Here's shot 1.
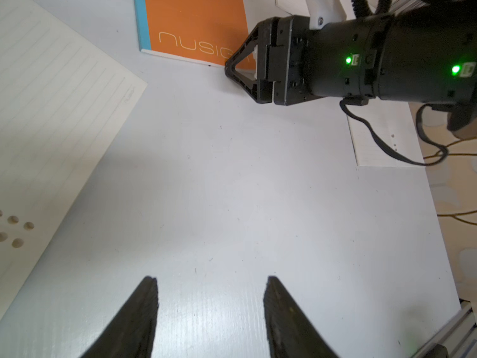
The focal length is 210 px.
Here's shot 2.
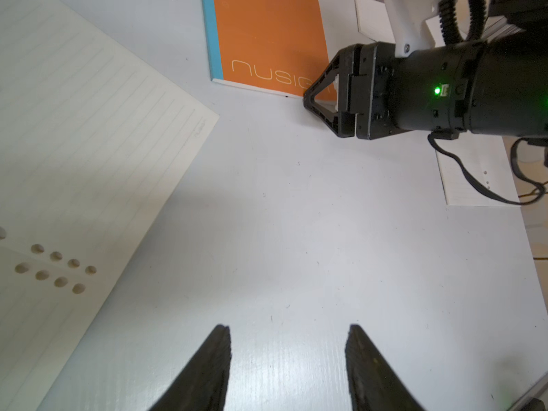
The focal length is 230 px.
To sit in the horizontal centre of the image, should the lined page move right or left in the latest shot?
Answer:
Right
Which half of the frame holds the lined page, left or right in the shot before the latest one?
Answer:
Left
